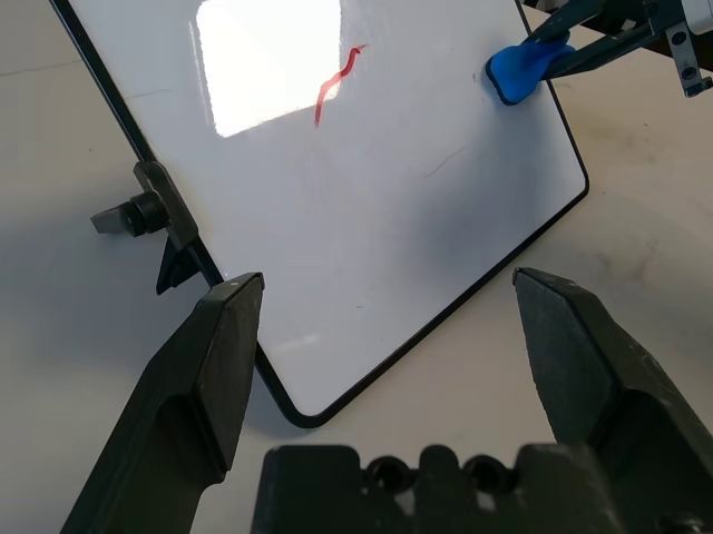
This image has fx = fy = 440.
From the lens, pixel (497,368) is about 13.1 cm away.
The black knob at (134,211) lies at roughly 7.8 cm from the camera.
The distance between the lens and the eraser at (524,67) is 14.8 cm.
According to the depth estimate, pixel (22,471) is 11.4 cm from the camera.
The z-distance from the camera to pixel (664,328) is 14.2 cm.
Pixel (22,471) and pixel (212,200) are 9.2 cm apart.
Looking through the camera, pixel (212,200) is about 8.9 cm away.
